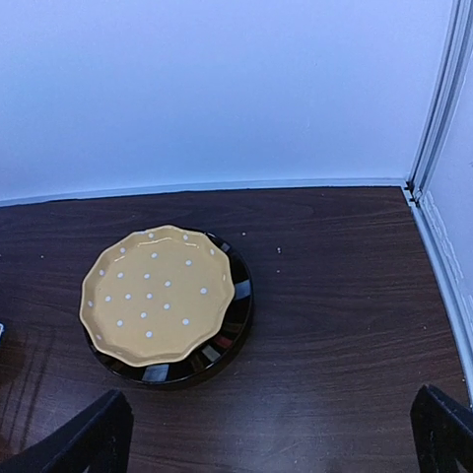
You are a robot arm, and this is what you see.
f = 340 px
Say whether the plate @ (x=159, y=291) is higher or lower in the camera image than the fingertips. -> Higher.
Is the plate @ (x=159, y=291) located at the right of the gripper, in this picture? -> Nope.
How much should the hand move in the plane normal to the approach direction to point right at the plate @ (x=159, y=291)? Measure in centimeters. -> Left: 13.6 centimetres, then down: 13.4 centimetres.
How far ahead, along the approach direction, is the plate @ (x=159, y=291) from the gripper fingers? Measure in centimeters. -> Roughly 26.9 centimetres.
